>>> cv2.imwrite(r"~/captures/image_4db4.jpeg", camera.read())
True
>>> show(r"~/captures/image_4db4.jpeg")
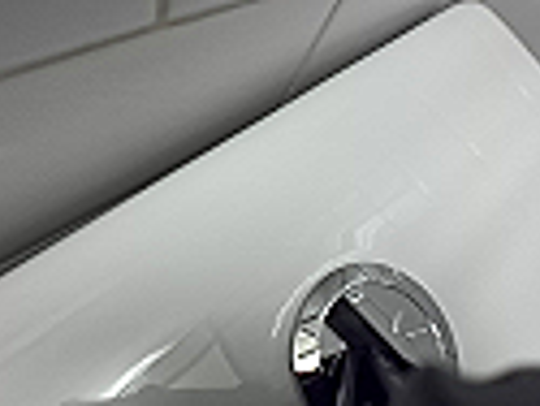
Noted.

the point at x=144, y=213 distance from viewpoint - 126 mm.
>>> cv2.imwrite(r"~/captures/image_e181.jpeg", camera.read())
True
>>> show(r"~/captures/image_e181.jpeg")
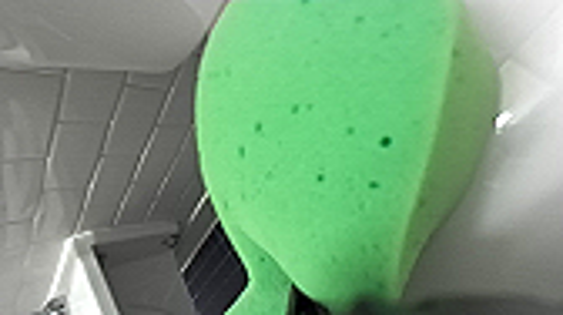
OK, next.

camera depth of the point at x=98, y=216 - 669 mm.
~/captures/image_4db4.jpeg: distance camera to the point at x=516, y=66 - 227 mm.
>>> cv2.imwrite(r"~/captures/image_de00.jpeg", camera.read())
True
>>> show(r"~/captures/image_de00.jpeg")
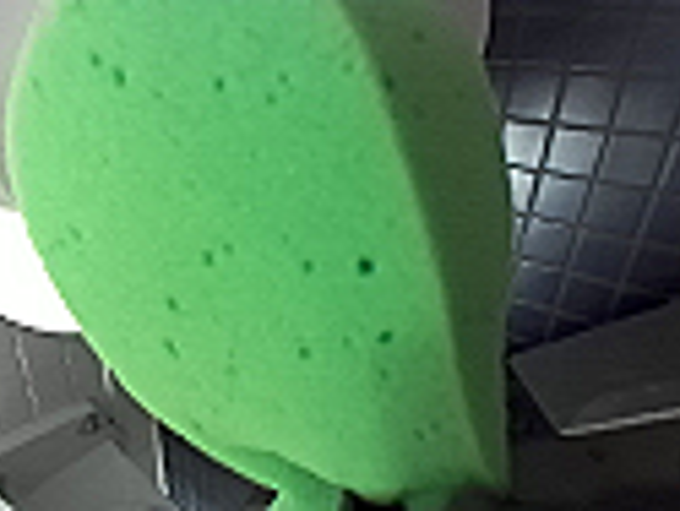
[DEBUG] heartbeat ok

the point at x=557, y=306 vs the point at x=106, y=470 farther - The point at x=106, y=470.
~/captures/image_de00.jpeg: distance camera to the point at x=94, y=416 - 1028 mm.
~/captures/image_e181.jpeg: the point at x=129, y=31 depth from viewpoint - 247 mm.
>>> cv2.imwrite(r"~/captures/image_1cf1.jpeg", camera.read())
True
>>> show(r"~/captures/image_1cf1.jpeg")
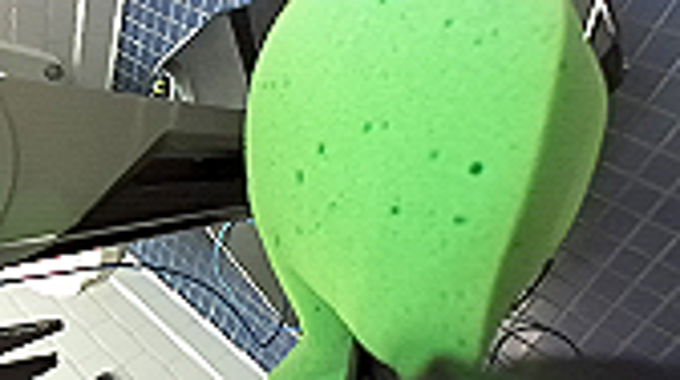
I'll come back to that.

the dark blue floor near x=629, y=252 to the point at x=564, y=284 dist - 117 mm.
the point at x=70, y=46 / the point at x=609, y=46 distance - 1275 mm.
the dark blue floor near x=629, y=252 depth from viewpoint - 604 mm.
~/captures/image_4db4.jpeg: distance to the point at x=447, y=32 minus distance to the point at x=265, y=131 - 69 mm.
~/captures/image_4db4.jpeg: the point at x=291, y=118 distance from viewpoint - 159 mm.
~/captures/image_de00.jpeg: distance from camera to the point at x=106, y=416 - 1094 mm.
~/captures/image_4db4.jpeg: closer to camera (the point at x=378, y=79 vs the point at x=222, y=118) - The point at x=222, y=118.
